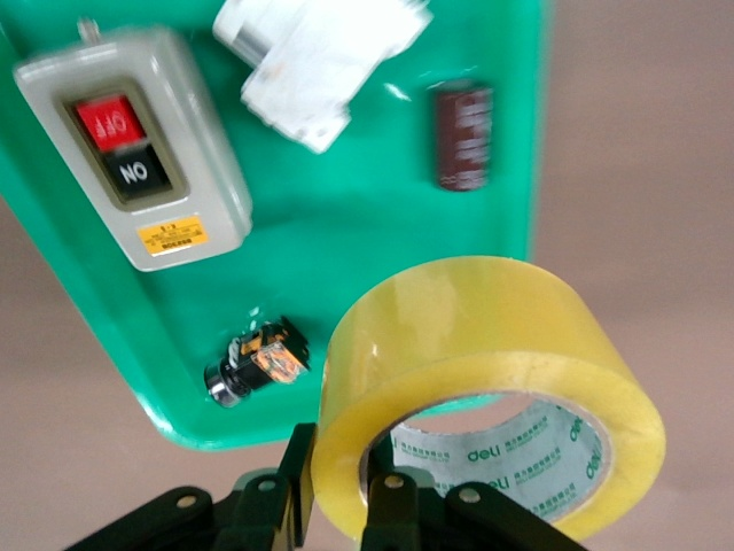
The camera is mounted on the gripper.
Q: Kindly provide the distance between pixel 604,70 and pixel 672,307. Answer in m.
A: 0.195m
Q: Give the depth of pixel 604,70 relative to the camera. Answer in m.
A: 0.230m
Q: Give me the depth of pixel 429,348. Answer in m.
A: 0.119m
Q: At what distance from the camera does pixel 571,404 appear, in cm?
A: 12.2cm
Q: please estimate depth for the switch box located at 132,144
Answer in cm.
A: 18.3cm
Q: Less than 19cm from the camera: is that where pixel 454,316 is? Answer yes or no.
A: yes
